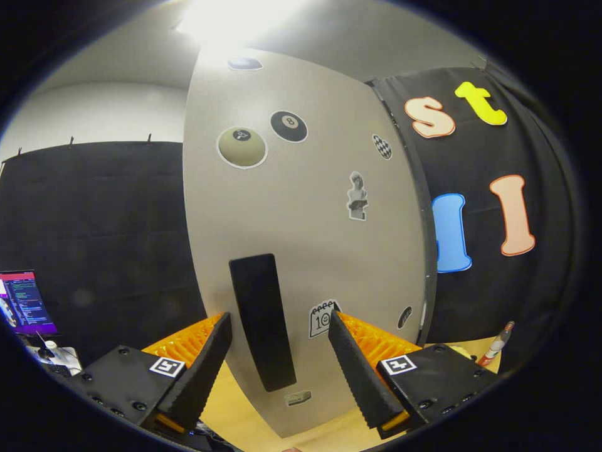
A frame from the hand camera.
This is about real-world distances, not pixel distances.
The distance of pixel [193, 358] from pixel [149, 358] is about 2.4 centimeters.
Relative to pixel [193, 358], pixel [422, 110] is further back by 49.3 centimeters.
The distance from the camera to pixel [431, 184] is 59.2 centimeters.
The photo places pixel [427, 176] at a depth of 59.7 centimeters.
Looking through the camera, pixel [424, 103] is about 55.0 centimeters away.
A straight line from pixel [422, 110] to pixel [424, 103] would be 4.6 centimeters long.
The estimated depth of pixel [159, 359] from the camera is 5.4 centimeters.
